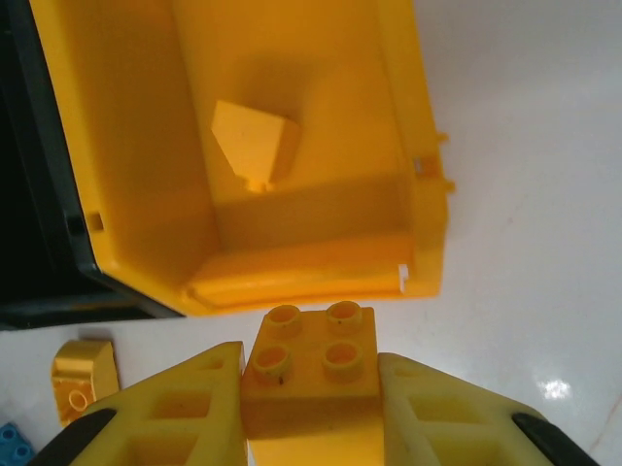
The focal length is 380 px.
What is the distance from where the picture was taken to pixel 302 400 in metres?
0.08

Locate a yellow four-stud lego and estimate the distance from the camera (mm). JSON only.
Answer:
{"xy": [313, 374], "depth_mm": 82}

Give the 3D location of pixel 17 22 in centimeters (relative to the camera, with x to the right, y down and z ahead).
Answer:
(-9.9, -7.2, 12.9)

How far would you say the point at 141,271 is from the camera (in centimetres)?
14.8

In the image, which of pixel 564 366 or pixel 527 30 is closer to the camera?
pixel 527 30

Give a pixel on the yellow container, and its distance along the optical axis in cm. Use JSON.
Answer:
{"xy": [418, 146], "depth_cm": 10.8}

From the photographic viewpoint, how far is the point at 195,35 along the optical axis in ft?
0.63

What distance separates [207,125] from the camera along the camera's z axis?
19.8cm

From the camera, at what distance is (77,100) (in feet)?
0.42

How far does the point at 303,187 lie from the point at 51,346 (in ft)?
0.69

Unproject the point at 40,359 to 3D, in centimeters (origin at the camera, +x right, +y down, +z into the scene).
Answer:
(-18.7, 8.8, 26.3)

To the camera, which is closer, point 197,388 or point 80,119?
point 197,388

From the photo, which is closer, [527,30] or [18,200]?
[527,30]

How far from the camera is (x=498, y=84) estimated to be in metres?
0.17

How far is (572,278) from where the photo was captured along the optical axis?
6.89 inches

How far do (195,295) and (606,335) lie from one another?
19.1cm

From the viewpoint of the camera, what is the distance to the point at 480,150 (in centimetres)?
17.4

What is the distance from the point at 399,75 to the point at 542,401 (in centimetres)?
17.8

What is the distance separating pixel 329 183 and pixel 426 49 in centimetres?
7.5
